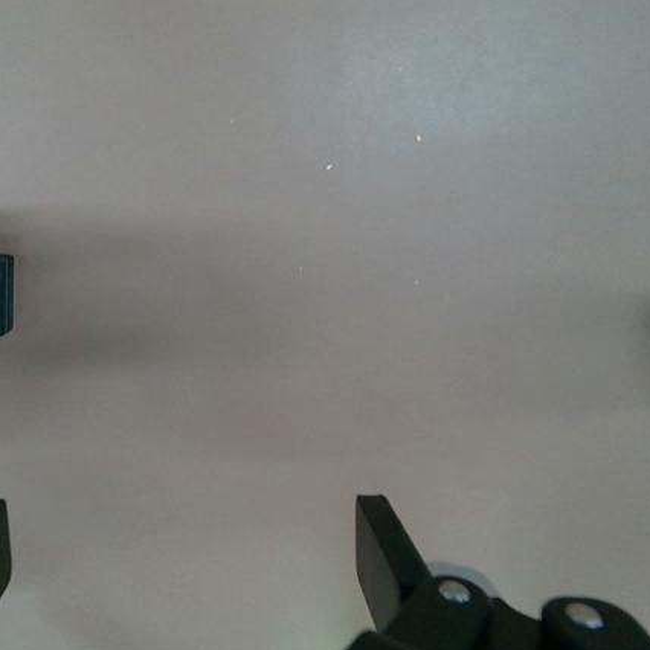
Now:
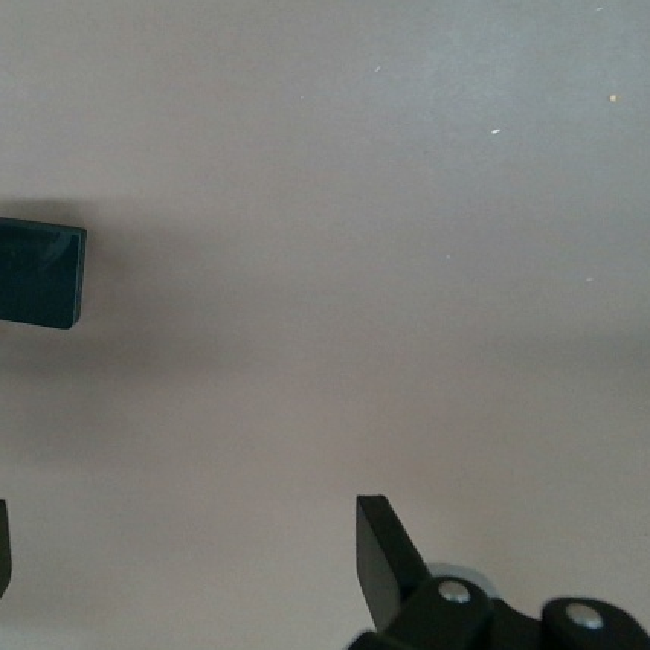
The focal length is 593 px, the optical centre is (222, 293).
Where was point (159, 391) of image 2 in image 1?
[81, 383]
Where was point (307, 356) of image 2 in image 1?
[196, 350]
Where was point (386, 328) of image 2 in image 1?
[257, 325]
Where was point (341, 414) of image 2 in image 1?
[227, 396]
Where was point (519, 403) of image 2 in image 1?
[369, 382]
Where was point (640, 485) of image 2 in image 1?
[473, 446]
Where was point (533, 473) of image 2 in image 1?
[387, 440]
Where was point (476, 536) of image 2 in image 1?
[347, 493]
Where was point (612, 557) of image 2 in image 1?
[458, 507]
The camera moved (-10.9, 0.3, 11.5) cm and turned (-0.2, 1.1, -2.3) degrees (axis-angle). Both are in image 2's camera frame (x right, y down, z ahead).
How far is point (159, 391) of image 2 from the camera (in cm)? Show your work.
Match in image 1: (81, 383)
Lens distortion: small
With the camera's turn undone = (81, 383) rotated by (0.2, -1.1, 2.3) degrees = (66, 375)
Disparity in x = 66 − 159 = -93 px
Pixels from centre = 66 − 222 = -156 px
Depth = (focal length × move right − pixels from centre × move ahead) / disparity = (593 × (-10.9) − (-156) × 11.5) / (-93) = (-6463.7 − (-1794)) / (-93) = -4669.7 / (-93) = 50.2 cm
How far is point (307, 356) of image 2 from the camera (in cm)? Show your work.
Match in image 1: (196, 350)
Lens distortion: small
With the camera's turn undone = (196, 350) rotated by (0.2, -1.1, 2.3) degrees = (182, 347)
Disparity in x = 182 − 307 = -125 px
Pixels from centre = 182 − 222 = -40 px
Depth = (focal length × move right − pixels from centre × move ahead) / disparity = (593 × (-10.9) − (-40) × 11.5) / (-125) = (-6463.7 − (-460)) / (-125) = -6003.7 / (-125) = 48.0 cm
